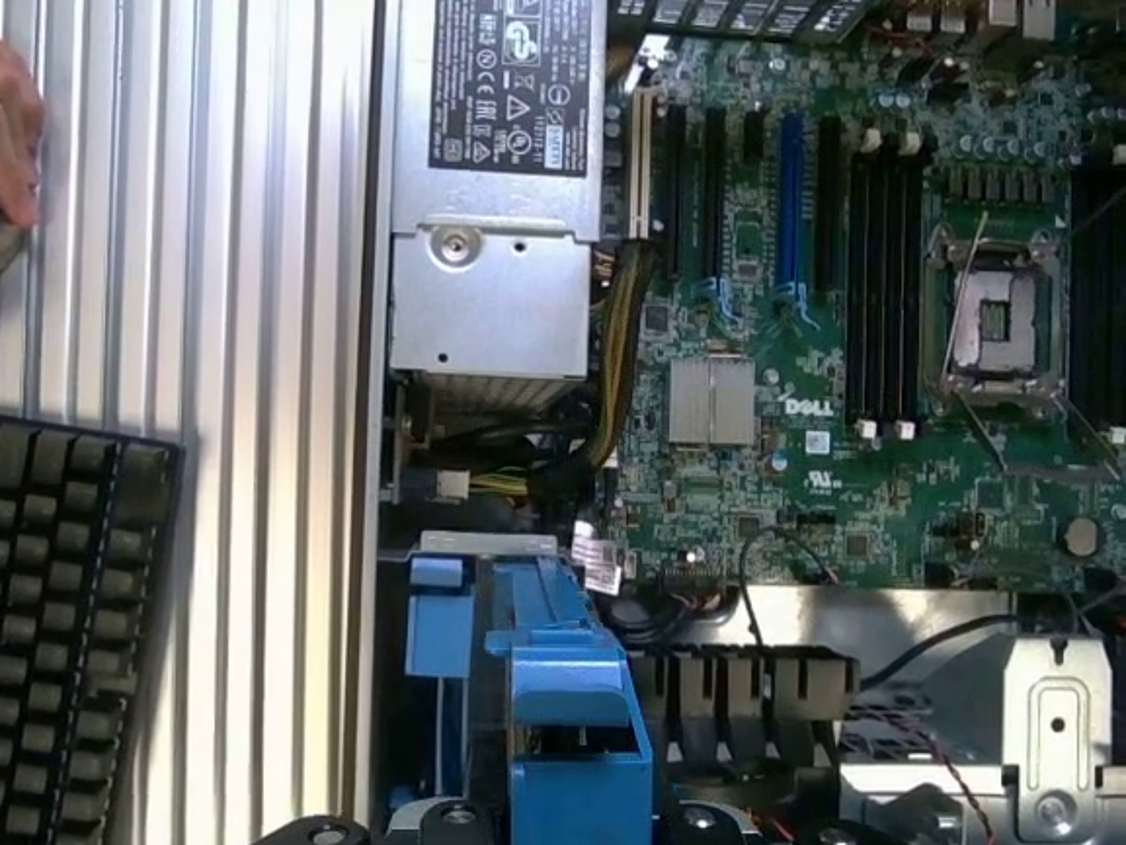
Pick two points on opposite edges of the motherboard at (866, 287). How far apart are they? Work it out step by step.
Actual size ≈ 28.8 cm
Edge pixels: (864, 585), (868, 33)
Size in pixels = √((868 - 864)² + (585 - 33)²) = 552 px
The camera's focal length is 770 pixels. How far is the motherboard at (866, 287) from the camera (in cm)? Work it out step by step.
Distance from the camera = focal length × actual size / size in pixels = 770 × 28.8 / 552 = 40.2 cm
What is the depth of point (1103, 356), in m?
0.399
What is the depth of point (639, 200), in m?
0.376
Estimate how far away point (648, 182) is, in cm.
37.8
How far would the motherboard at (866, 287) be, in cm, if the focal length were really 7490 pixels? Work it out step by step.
Distance from the camera = focal length × actual size / size in pixels = 7490 × 28.8 / 552 = 390.8 cm
